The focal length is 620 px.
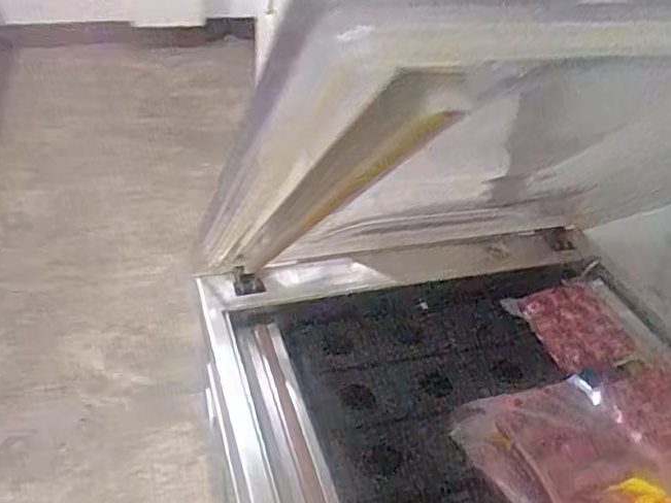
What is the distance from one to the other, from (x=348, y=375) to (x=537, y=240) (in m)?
0.356

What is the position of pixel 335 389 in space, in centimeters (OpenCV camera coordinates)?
(0.0, 15.7, 71.3)

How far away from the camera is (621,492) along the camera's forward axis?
1.685 feet

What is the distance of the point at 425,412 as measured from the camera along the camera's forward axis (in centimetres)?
69.2

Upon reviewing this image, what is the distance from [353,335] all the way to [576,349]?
0.893ft

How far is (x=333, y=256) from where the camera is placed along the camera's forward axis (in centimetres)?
80.1

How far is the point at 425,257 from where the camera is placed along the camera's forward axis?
852 millimetres

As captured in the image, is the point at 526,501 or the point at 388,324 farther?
the point at 388,324

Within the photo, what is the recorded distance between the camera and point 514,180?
2.667ft

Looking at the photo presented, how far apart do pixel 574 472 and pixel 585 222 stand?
41.7 cm

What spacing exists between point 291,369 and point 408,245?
23.1 centimetres

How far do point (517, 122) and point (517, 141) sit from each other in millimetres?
33

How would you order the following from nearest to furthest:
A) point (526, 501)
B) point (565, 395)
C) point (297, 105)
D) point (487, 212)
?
point (297, 105), point (526, 501), point (565, 395), point (487, 212)

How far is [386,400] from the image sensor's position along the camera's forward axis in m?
0.708

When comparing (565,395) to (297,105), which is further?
(565,395)

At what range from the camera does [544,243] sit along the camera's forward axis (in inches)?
35.45

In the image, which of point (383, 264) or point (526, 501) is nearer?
point (526, 501)

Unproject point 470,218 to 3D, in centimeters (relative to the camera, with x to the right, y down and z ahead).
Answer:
(17.5, -4.3, 81.1)

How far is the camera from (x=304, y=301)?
2.561 feet

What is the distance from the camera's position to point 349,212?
2.355 ft

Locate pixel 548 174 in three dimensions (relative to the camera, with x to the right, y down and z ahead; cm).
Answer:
(27.7, -10.0, 81.1)

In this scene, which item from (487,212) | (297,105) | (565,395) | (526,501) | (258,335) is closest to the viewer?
(297,105)

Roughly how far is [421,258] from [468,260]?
7.8cm
